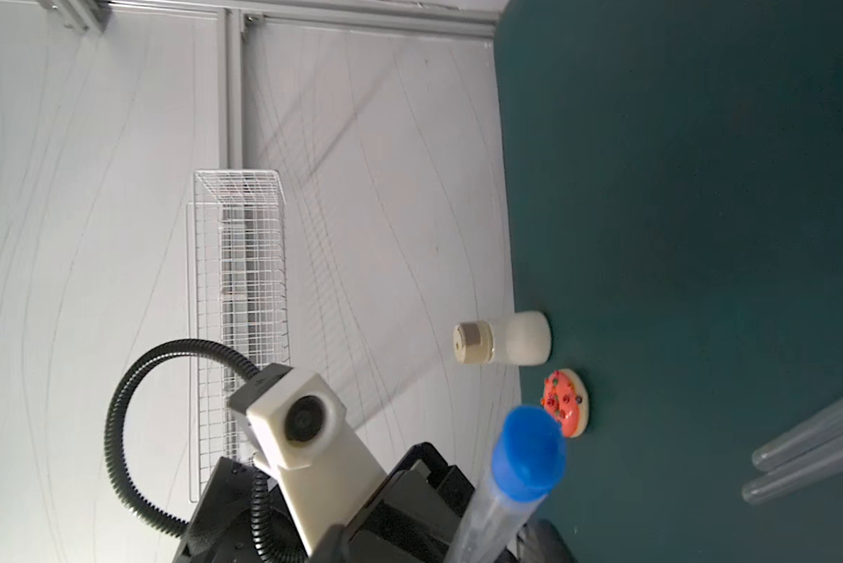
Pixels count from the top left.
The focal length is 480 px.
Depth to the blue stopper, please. 9.1 centimeters.
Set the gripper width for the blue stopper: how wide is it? 1.3 centimeters.
